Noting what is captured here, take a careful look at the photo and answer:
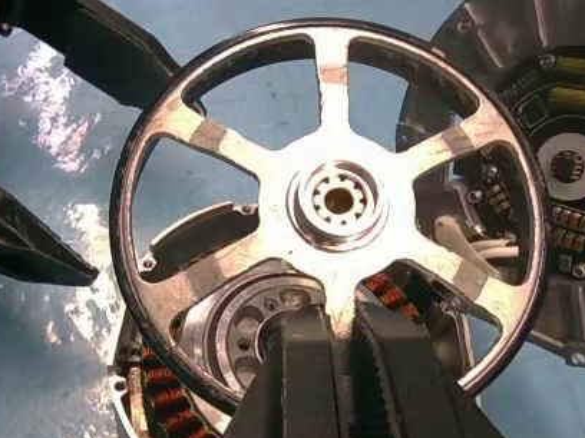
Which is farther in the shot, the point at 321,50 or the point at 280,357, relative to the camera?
the point at 321,50

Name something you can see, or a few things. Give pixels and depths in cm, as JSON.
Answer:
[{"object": "spoked rotor", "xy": [331, 202], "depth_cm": 10.3}]

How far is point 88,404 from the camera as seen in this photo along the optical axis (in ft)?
0.519

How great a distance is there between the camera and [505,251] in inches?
5.70

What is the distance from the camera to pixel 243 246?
0.100m

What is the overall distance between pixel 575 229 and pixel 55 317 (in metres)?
0.148

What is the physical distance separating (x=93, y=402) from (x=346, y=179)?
0.346 feet

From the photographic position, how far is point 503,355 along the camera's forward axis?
0.324ft

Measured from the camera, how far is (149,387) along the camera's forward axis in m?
0.136

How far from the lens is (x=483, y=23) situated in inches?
5.33

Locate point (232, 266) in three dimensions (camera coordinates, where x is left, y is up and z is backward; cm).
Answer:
(1.0, -0.9, -9.8)

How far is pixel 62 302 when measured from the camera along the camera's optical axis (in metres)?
0.175

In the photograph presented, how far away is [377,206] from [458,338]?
0.057 metres

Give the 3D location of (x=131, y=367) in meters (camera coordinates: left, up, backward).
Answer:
(0.040, -0.037, -0.137)

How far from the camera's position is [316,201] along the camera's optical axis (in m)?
0.102

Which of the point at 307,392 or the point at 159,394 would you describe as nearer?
the point at 307,392

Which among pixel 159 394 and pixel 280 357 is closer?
pixel 280 357

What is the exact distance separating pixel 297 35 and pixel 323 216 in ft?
0.113
